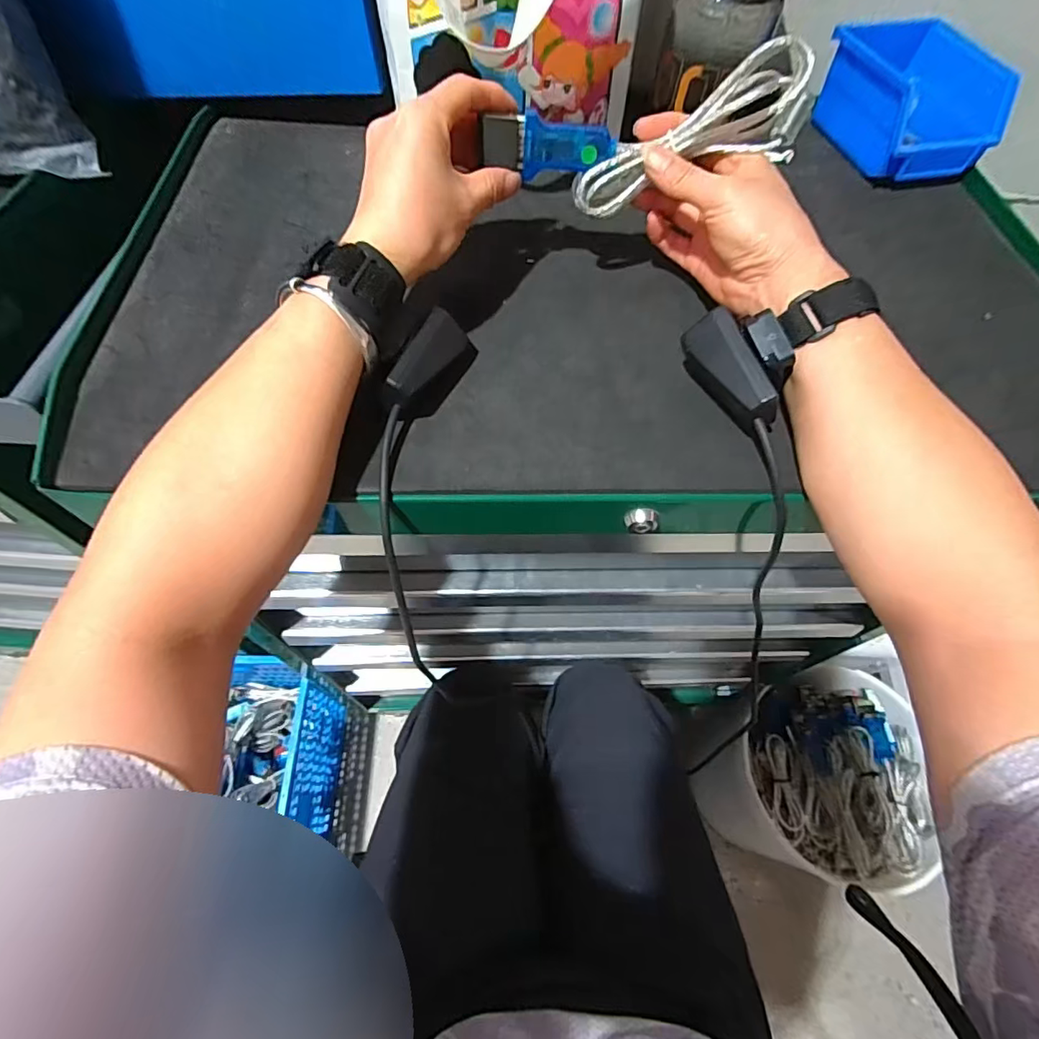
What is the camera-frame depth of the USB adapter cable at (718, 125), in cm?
32.5
